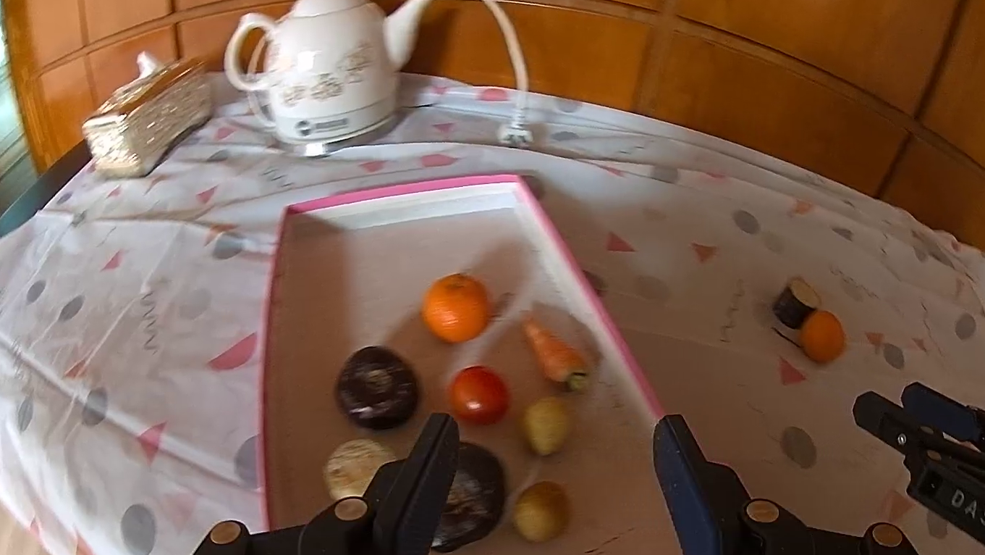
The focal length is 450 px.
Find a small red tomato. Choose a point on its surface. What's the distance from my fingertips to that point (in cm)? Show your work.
Where the fingertips would meet: at (553, 422), depth ≈ 13.1 cm
Small red tomato: at (479, 397), depth ≈ 21.0 cm
Ahead = object depth − fingertip depth = 21.0 − 13.1 = 7.9 cm
Right of the fingertips ≈ -3.6 cm
Down from the fingertips ≈ 0.9 cm
Total distance = √(ahead² + right² + down²) = √(7.9² + (-3.6)² + 0.9²) = 8.7 cm
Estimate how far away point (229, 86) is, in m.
0.48
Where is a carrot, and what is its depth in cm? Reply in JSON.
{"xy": [559, 361], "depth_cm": 23.6}
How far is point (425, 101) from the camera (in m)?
0.49
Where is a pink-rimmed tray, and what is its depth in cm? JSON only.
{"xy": [359, 260], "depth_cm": 29.3}
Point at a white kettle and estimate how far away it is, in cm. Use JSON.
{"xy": [334, 60], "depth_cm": 34.2}
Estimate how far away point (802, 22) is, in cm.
38.7
